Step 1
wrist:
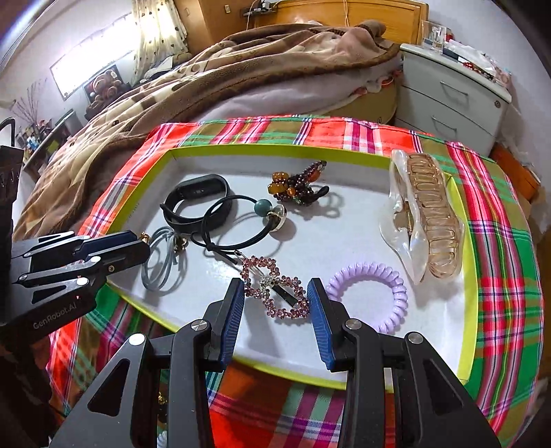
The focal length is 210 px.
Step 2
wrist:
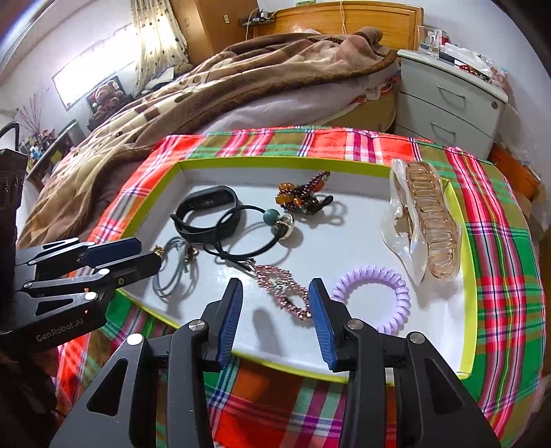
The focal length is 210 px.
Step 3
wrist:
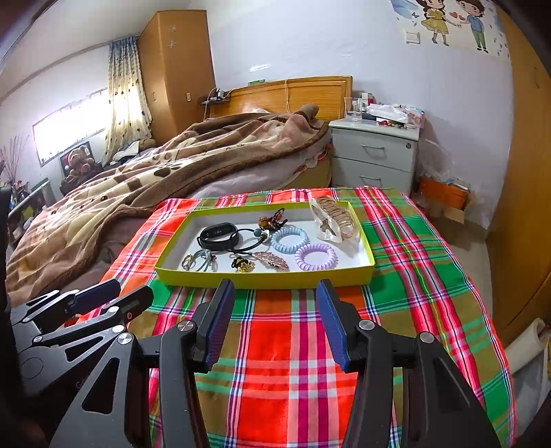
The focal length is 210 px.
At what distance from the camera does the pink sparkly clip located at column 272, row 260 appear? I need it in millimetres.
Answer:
278 mm
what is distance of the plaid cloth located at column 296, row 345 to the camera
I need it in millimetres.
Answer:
186 mm
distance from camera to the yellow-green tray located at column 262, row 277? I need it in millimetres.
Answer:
232 mm
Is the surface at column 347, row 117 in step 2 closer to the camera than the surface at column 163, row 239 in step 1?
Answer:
no
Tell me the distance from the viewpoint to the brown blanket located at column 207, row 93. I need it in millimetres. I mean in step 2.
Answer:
408 mm
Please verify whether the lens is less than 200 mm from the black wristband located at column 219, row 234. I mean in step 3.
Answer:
no
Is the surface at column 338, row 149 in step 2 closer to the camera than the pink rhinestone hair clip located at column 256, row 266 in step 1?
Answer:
no
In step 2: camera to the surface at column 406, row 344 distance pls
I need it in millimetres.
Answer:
63 mm
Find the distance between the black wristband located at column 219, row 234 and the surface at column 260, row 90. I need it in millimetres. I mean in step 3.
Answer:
1548 mm
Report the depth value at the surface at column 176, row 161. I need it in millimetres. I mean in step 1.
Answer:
212 mm
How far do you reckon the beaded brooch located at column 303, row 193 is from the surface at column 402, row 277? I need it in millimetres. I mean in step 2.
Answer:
98 mm
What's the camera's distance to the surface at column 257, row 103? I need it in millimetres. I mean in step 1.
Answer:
402 mm
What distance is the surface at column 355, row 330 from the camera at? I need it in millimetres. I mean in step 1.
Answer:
73 mm
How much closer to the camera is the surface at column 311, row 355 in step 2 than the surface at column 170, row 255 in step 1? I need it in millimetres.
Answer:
43 mm
